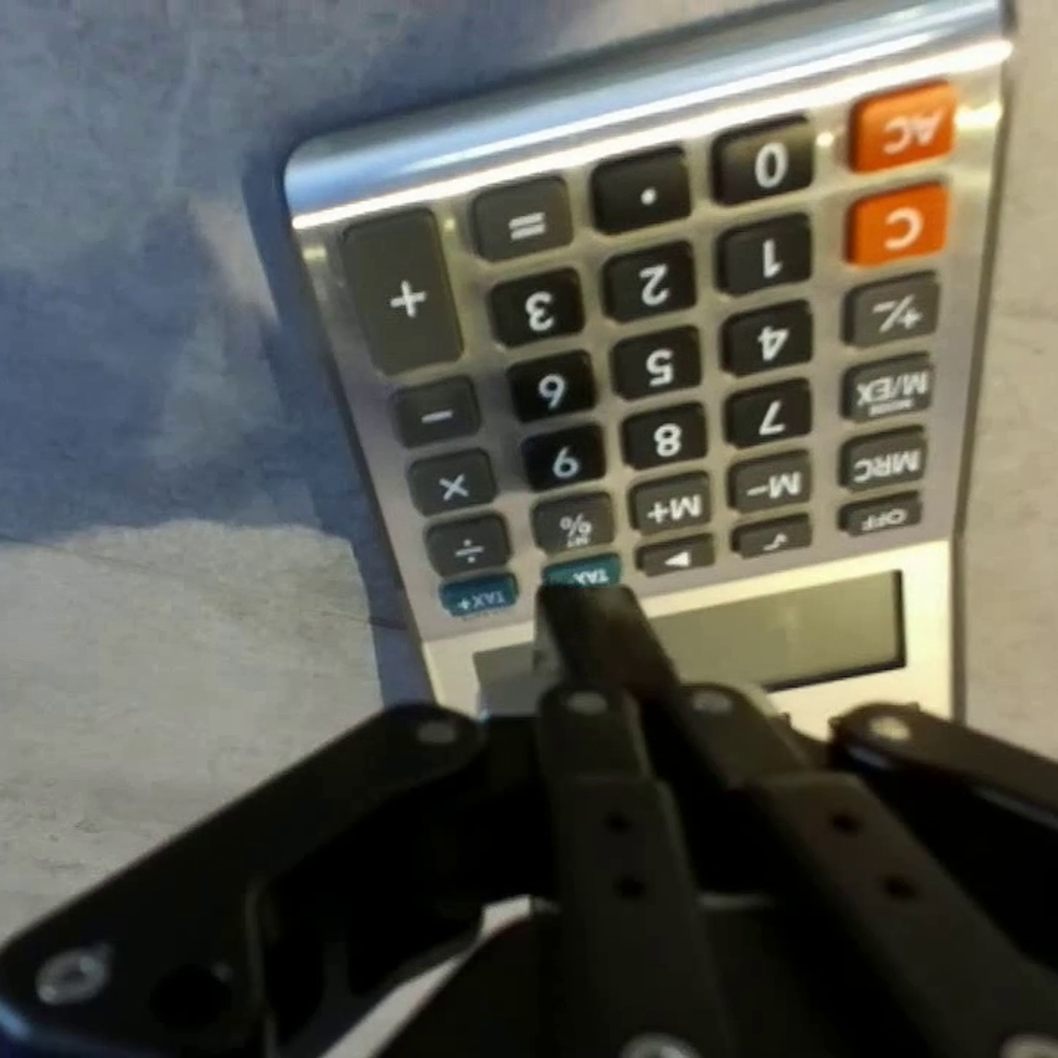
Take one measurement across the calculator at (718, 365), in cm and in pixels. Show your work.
Actual span: about 10.3 cm
Edges: (331, 365), (979, 365)
Span in the image = 979 - 331 = 648 px
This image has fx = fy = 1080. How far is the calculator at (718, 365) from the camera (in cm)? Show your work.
Depth = focal length * actual span / span in the image = 1080 * 10.3 / 648 = 17.2 cm
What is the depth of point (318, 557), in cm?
20.9
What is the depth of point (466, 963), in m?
0.09
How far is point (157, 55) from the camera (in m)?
0.15
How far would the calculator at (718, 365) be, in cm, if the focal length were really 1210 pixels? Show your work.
Depth = focal length * actual span / span in the image = 1210 * 10.3 / 648 = 19.2 cm
